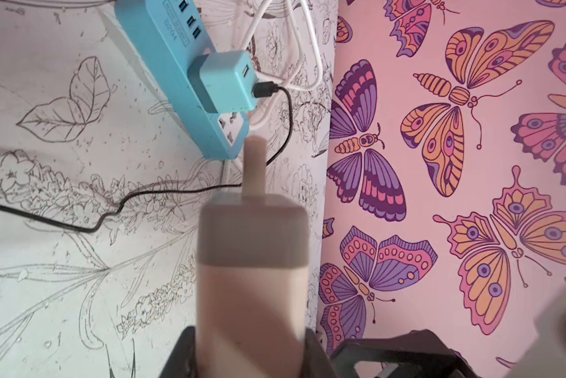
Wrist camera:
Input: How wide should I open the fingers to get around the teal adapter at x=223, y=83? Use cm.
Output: 4.2 cm
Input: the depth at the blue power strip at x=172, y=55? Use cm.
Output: 24.3 cm
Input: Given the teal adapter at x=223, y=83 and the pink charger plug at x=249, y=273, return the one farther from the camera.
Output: the teal adapter
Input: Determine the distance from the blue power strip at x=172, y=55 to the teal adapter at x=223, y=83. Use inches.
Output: 1.6 in
